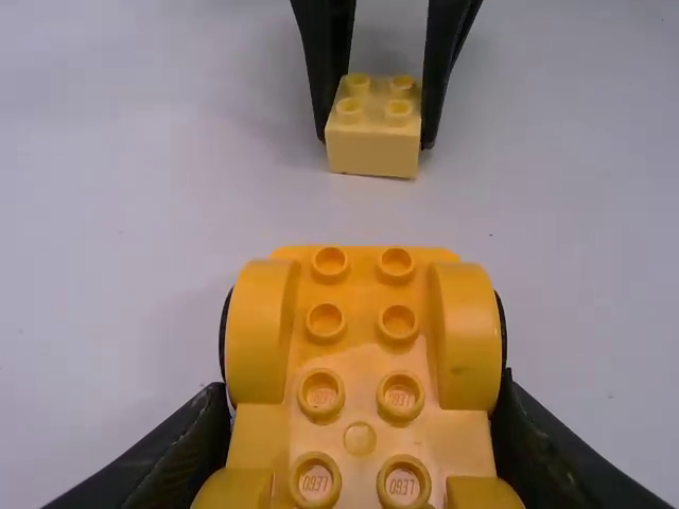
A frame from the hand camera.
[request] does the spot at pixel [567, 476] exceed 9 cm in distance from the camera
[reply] nope
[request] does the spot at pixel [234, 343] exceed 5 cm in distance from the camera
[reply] yep
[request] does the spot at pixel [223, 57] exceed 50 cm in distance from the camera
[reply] nope
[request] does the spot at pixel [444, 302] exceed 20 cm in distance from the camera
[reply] nope
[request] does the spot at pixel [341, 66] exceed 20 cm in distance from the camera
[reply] nope
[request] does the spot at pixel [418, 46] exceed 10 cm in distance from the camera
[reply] yep
